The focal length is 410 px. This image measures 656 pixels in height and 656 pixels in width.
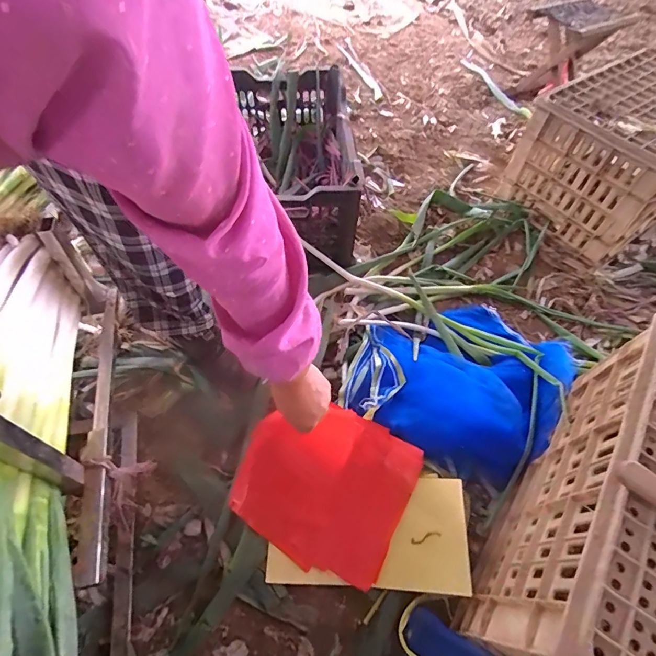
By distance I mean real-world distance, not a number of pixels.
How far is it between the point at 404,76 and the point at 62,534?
169.1cm

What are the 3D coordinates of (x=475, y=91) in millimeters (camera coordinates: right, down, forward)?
(523, -840, 1445)

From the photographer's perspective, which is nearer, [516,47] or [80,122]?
[80,122]

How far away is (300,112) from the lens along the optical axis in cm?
112.4

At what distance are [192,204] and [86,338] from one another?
714 millimetres

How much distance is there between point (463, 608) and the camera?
61.5cm

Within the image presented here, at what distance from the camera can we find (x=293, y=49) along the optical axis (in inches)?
65.52

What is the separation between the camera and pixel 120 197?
0.284 meters

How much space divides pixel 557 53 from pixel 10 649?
182.7 cm

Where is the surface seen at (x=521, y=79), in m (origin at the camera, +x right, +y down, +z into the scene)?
(0.725, -0.933, 1.527)

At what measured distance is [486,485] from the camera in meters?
0.723

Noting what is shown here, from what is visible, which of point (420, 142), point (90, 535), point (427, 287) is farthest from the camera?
point (420, 142)

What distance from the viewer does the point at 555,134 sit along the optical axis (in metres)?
0.913

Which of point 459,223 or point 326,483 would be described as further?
point 459,223

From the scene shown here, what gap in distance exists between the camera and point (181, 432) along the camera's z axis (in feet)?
2.502

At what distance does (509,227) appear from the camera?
105.4cm

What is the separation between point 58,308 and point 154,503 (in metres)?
0.364

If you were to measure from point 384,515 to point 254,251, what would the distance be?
506 millimetres

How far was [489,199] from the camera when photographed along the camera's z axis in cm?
109.6

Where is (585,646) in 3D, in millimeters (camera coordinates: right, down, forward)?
(232, 287, 368)

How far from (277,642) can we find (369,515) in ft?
0.721

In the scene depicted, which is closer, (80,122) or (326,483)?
(80,122)

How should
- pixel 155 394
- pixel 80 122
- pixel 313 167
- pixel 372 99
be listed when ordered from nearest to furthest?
pixel 80 122 < pixel 155 394 < pixel 313 167 < pixel 372 99
